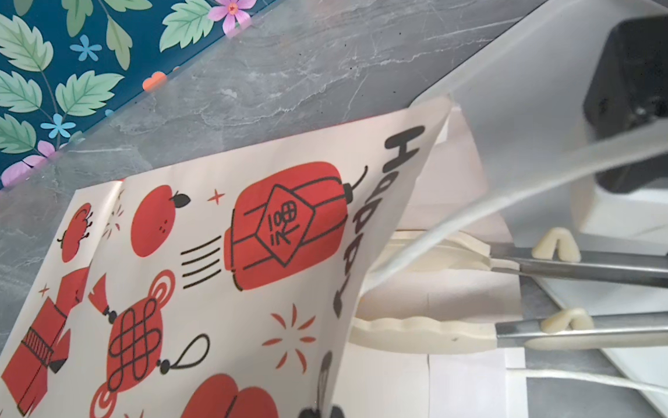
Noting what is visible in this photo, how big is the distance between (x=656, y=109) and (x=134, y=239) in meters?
0.243

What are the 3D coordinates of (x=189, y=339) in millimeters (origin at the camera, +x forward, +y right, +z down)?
(170, -64, 53)

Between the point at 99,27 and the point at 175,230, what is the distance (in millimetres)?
342

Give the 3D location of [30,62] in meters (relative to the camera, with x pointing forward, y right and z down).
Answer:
(0.414, -0.329, -0.149)

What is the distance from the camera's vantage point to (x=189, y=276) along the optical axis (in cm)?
18.7

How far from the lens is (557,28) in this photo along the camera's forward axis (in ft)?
1.131

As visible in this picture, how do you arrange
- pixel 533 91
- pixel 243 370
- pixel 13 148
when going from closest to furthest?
pixel 243 370 < pixel 533 91 < pixel 13 148

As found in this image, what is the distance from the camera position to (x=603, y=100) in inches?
3.72

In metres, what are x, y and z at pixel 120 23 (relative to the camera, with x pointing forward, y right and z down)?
(0.434, -0.242, -0.195)

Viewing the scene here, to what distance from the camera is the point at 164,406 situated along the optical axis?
0.531ft

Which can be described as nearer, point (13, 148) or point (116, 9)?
point (116, 9)

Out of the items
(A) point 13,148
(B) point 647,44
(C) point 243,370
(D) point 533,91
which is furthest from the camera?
(A) point 13,148

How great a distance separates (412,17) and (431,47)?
0.047m

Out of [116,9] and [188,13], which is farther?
[188,13]

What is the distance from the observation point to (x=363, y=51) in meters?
0.402

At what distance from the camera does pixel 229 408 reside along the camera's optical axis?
142 millimetres

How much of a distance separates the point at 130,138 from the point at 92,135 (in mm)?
58

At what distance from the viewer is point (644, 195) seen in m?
0.089

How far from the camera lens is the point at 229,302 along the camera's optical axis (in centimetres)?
16.4

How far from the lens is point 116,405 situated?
0.181 metres

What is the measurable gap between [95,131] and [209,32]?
181 mm

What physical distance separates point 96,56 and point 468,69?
1.332ft
